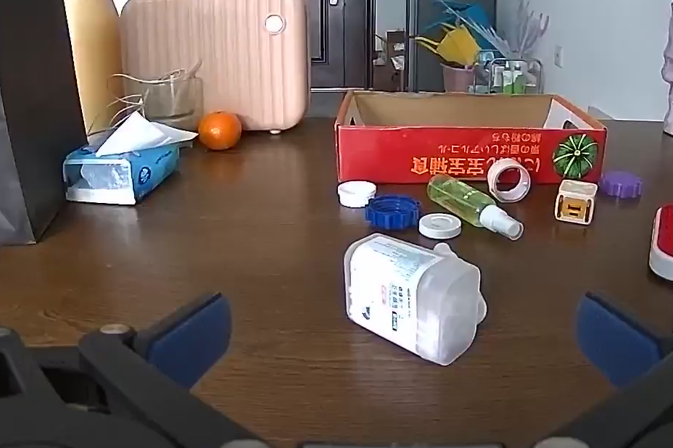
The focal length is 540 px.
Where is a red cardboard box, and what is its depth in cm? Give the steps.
Position in the image: (390, 135)
Edges: (336, 136), (604, 141)
Span in pixels = √((604 − 336)² + (141 − 136)²) = 268 px
Real span ≈ 32.4 cm
Distance from the camera = focal length × real span / span in pixels = 540 × 32.4 / 268 = 65.3 cm
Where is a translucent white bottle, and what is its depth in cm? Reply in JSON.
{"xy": [414, 296], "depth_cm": 31.8}
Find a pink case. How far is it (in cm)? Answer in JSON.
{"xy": [245, 21], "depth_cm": 77.7}
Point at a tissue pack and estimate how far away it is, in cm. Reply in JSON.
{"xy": [96, 178], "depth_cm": 55.1}
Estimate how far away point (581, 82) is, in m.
1.988
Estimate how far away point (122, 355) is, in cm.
7.8
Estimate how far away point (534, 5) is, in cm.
255.4
